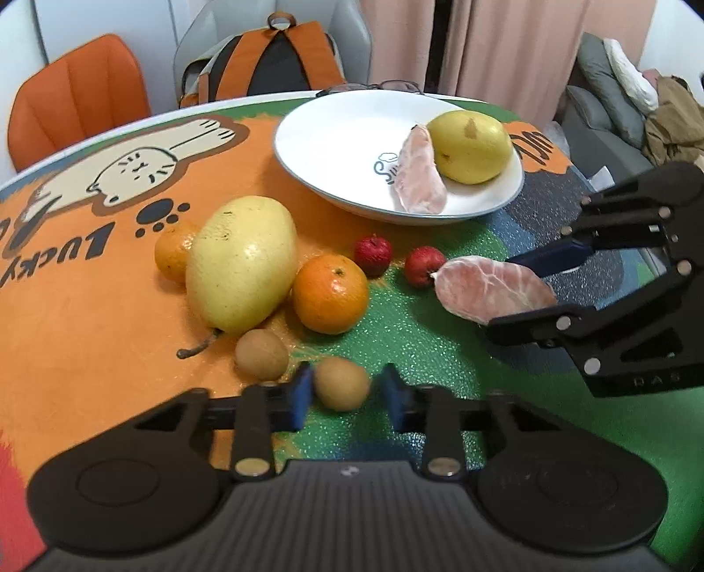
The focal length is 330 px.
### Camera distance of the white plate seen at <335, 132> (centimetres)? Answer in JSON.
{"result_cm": 27.9}

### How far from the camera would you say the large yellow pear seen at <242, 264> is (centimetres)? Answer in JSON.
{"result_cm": 14.4}

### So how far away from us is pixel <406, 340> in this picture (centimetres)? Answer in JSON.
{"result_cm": 18.3}

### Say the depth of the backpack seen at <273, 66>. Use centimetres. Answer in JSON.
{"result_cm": 52.6}

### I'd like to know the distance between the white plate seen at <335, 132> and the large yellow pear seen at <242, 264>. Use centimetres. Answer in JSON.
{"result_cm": 19.5}

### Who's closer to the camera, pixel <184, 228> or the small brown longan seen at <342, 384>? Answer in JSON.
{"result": "small brown longan seen at <342, 384>"}

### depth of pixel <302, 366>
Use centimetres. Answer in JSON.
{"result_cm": 14.8}

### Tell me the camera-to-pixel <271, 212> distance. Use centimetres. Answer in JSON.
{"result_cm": 16.2}

